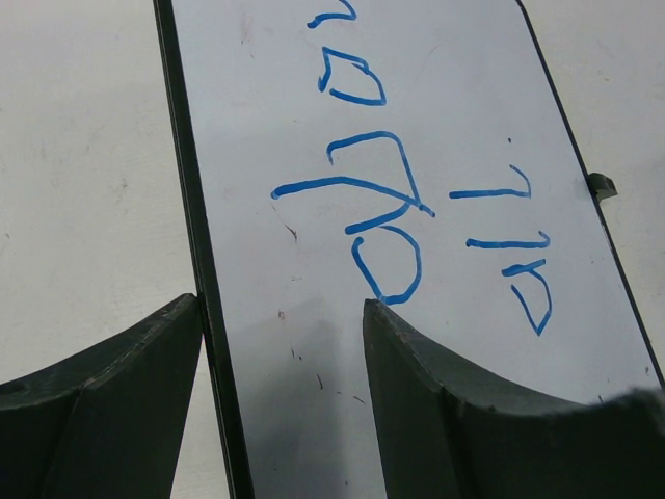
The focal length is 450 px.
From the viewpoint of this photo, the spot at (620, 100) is 38.4cm away.
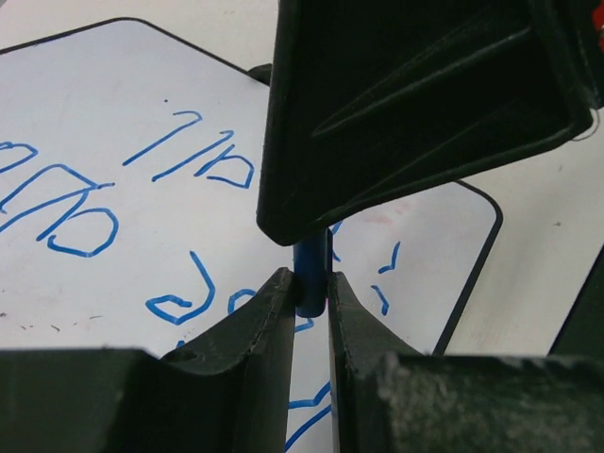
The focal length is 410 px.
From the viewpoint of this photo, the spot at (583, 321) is 30.2cm away.
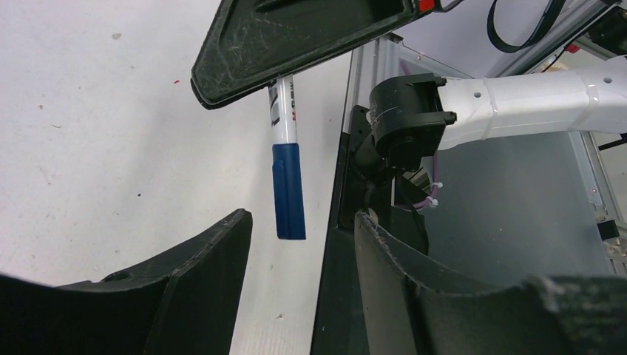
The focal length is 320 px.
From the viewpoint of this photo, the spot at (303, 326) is 33.1cm away.
